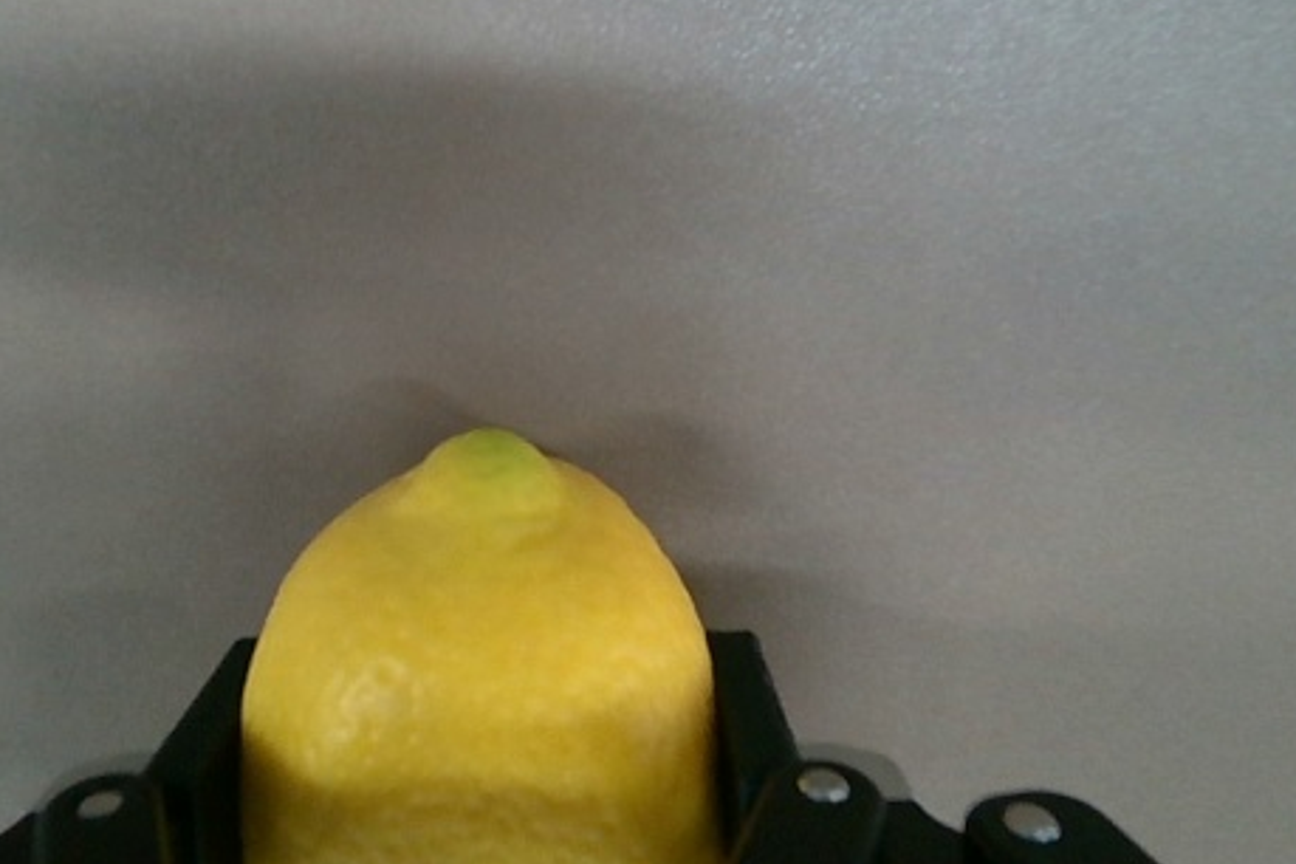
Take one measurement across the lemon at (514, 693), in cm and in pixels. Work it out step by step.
Real span: about 5.8 cm
Edge pixels: (247, 693), (710, 693)
Span in the image = 710 - 247 = 463 px
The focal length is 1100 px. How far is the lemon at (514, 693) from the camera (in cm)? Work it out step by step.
Depth = focal length * real span / span in the image = 1100 * 5.8 / 463 = 13.8 cm
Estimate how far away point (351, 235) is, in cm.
15.8
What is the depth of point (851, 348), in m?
0.158
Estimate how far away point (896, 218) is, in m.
0.154
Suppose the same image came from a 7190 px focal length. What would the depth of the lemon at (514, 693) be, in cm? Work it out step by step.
Depth = focal length * real span / span in the image = 7190 * 5.8 / 463 = 90.1 cm
